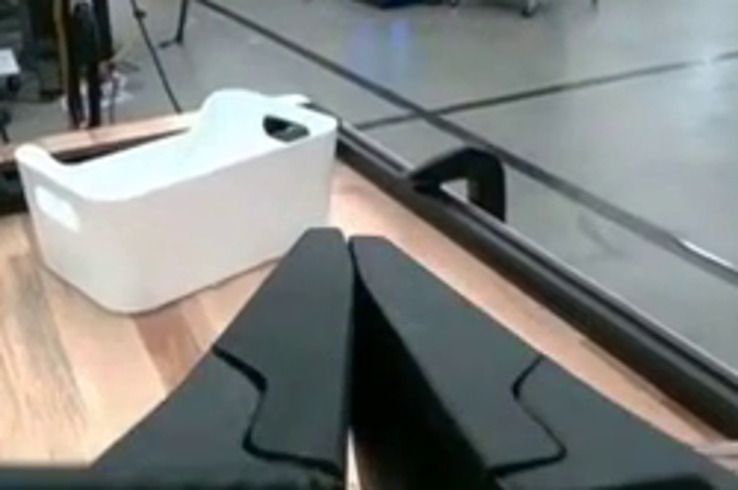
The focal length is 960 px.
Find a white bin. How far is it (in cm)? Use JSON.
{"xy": [157, 219], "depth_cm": 57.2}
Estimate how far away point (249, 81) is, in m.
4.025
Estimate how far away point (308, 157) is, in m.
0.639
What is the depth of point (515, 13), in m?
4.880
